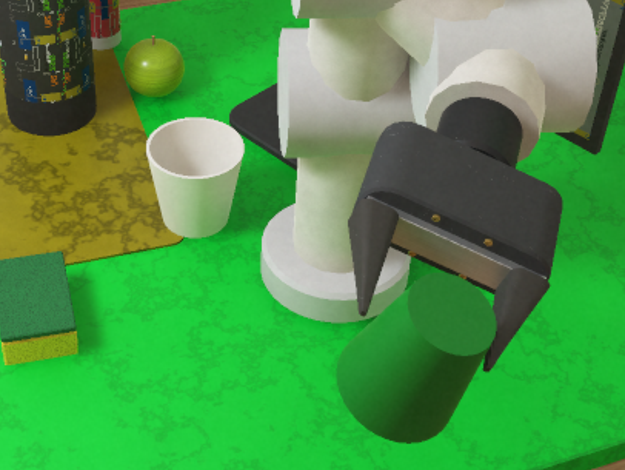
Input: Relative to the surface at x=191, y=409, how far back does the surface at x=160, y=51 sit? Reply in plain English.
Output: The surface at x=160, y=51 sits 25.5 cm further back.
Input: Could you figure out which of the surface at x=528, y=16 and the surface at x=194, y=336 is farther away? Reply in plain English.
Output: The surface at x=194, y=336 is deeper.
Input: camera to the sponge near x=34, y=308 distance pls
Reply in plain English.
Output: It's 95.0 cm away.
Input: What's the depth of the cup near x=194, y=154 in this frame? Reply in plain English.
Output: Looks like 108.3 cm.
Input: Farther one, the surface at x=211, y=168 or the surface at x=245, y=74? Reply in plain English.
Output: The surface at x=245, y=74 is further away.
Input: Next, the distance between the cup near x=194, y=154 and the sponge near x=34, y=308. Reply in plain English.
Output: Straight line: 21.9 cm.
Input: Please report the distance between the lens and the surface at x=477, y=54. Reply in plain English.
Output: It's roughly 77.6 cm from the lens.
Input: The surface at x=528, y=16 to the surface at x=160, y=51, how far? Reply in plain English.
Output: Somewhere around 49.6 cm.
